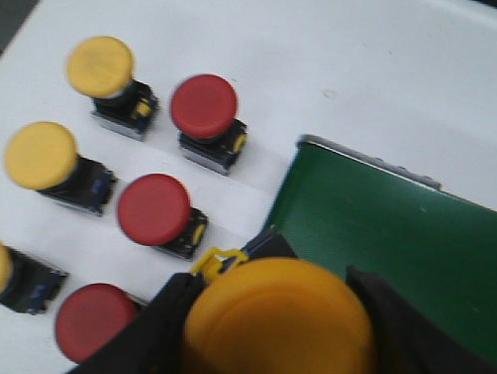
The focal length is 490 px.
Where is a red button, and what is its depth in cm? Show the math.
Pixel: (204, 103)
Endpoints: (170, 106), (237, 106)
Size in pixels = 237 − 170 = 67 px
Physical size ≈ 3.6 cm
Depth = focal length × physical size / size in pixels = 490 × 3.6 / 67 = 26.3 cm
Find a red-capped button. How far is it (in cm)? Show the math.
Pixel: (153, 205)
Endpoints: (120, 226), (186, 193)
Size in pixels = √((186 − 120)² + (226 − 193)²) = 74 px
Physical size ≈ 3.7 cm
Depth = focal length × physical size / size in pixels = 490 × 3.7 / 74 = 24.5 cm
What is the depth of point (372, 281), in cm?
10.6
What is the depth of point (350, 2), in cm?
37.4
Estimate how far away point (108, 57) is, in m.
0.277
